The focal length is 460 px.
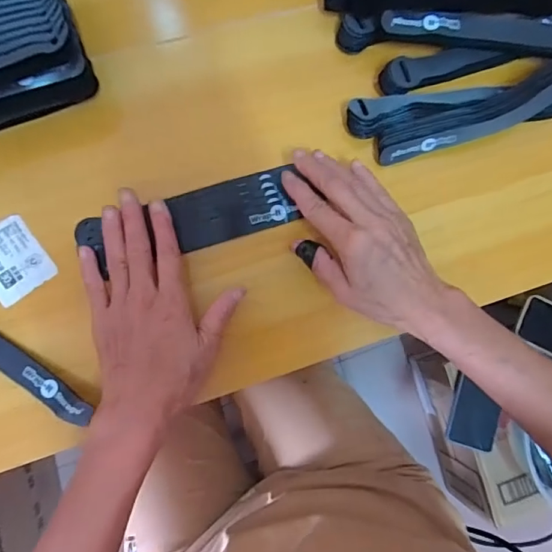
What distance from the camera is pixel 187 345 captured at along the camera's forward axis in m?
0.328

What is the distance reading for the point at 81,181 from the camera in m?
0.416

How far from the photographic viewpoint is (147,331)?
1.064ft

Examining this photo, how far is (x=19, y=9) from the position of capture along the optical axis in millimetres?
326

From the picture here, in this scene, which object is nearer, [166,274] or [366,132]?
[166,274]

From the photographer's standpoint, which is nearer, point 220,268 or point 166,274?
point 166,274

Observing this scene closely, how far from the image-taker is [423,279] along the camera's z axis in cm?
33.5

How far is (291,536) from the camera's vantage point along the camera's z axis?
0.338 metres

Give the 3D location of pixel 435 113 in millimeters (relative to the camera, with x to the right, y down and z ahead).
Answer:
(134, -136, 381)

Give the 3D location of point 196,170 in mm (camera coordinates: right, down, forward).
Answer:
(-72, -96, 425)

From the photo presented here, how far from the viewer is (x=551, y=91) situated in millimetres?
383

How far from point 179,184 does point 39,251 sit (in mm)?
128

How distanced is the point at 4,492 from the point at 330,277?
58.2 centimetres

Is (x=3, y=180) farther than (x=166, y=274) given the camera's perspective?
Yes

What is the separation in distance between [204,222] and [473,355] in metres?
0.235

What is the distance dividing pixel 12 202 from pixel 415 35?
1.223ft

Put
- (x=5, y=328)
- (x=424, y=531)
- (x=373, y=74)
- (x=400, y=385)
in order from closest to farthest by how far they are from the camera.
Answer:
1. (x=424, y=531)
2. (x=5, y=328)
3. (x=373, y=74)
4. (x=400, y=385)

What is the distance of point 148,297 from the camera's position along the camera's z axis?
33.7 centimetres

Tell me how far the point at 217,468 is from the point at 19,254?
0.261 meters

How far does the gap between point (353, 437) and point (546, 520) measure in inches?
16.18

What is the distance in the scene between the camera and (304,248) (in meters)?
0.356

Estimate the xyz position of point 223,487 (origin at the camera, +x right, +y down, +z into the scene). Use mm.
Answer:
(-50, 206, 445)

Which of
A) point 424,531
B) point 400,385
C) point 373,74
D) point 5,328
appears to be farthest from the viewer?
point 400,385
